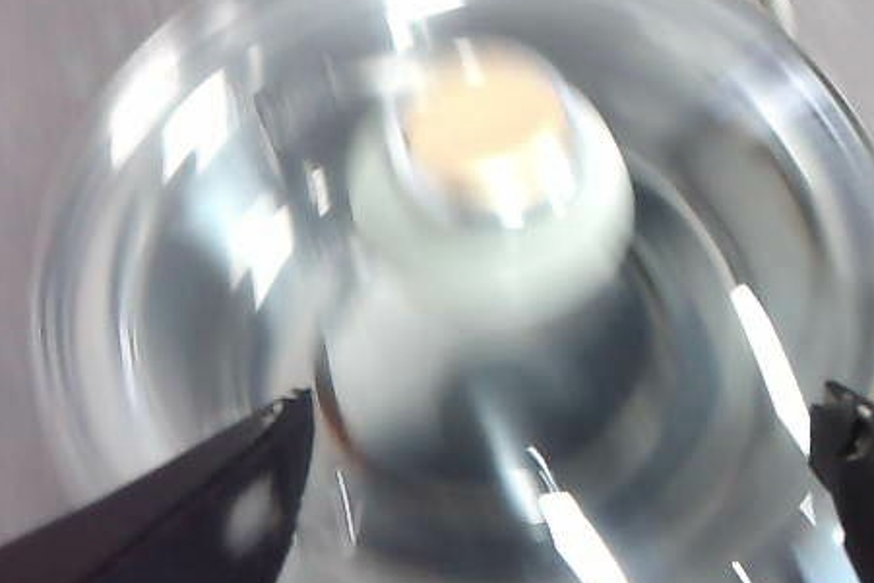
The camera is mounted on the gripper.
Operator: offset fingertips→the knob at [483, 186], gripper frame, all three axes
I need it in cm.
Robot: Roughly 1.8 cm left, 1.5 cm up and 7.0 cm forward.
